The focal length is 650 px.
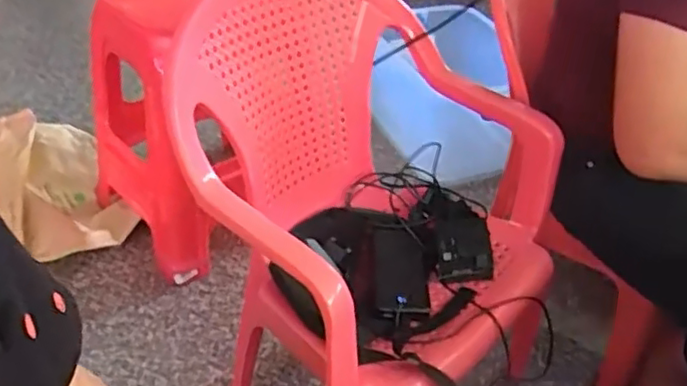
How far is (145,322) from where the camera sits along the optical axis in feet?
4.175

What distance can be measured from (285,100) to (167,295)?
0.601m

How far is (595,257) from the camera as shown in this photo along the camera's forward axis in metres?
0.970

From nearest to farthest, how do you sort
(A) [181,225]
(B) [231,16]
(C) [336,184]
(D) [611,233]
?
(B) [231,16], (D) [611,233], (C) [336,184], (A) [181,225]

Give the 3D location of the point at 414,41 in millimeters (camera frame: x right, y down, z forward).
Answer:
(108, -230, 979)

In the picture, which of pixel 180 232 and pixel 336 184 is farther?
pixel 180 232

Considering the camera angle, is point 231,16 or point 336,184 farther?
point 336,184

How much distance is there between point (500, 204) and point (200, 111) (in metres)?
0.517

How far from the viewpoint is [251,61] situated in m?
0.861

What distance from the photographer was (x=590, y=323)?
4.704 feet

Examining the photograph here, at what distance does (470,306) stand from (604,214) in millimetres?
234

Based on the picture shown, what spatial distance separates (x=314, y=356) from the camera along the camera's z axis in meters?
0.811

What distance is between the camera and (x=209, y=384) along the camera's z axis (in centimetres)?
116.1

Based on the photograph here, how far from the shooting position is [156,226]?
51.59 inches

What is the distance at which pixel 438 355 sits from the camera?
809 mm

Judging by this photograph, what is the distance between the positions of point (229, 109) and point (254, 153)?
0.254 feet

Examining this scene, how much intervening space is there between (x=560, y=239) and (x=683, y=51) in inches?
14.03

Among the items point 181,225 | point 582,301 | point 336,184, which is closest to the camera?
point 336,184

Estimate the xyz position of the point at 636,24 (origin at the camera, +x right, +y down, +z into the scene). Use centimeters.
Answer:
(35.0, -20.2, 76.1)

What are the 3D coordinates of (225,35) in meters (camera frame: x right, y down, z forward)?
(-0.147, -0.196, 0.811)

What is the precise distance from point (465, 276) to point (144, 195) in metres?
0.685

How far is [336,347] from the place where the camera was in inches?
27.31

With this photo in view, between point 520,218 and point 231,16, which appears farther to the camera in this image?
point 520,218
